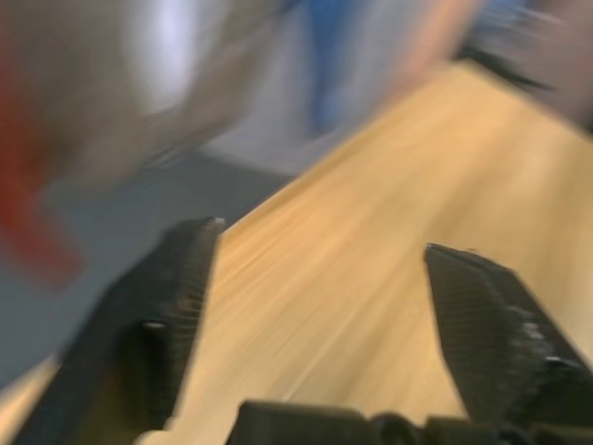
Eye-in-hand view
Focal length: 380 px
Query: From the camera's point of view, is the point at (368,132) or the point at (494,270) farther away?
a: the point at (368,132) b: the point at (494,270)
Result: a
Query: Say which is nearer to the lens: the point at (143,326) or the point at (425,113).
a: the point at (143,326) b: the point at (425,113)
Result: a
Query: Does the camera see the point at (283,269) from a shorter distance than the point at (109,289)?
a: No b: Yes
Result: a
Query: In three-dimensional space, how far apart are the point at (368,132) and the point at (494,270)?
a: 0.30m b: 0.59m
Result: a
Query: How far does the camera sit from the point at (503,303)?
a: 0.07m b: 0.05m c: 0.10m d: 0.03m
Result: a
